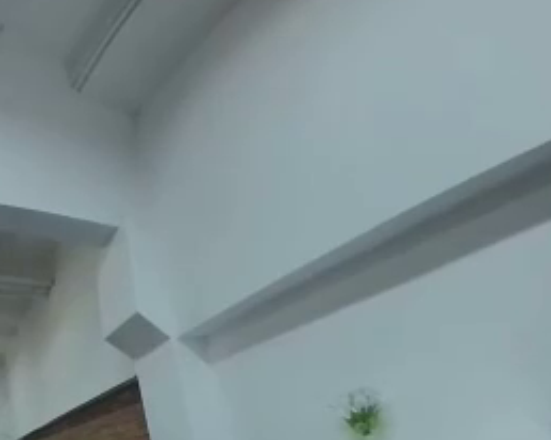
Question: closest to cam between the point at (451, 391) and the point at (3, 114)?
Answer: the point at (451, 391)

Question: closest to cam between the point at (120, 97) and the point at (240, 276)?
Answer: the point at (240, 276)

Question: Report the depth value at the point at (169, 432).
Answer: 1.35 m

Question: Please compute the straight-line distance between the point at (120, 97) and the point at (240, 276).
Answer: 1.80 m

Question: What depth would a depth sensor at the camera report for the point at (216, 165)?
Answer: 1.63 m

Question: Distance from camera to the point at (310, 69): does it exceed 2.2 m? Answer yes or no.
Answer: no

